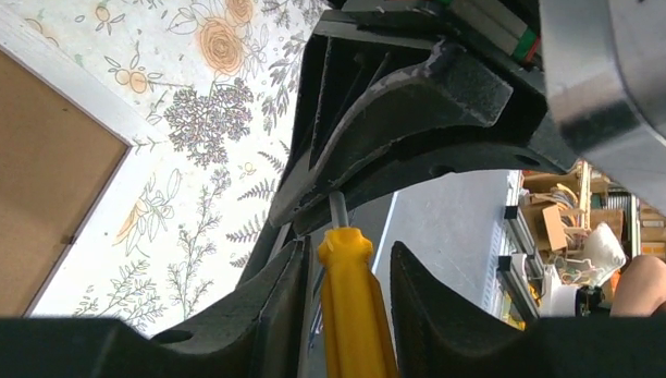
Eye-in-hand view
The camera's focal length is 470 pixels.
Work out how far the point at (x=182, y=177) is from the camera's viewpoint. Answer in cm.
31

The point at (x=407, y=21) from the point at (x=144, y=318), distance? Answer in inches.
10

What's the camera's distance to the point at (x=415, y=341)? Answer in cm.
8

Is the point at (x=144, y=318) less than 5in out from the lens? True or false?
false

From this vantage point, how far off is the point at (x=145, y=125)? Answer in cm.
27

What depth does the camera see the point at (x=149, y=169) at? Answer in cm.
27

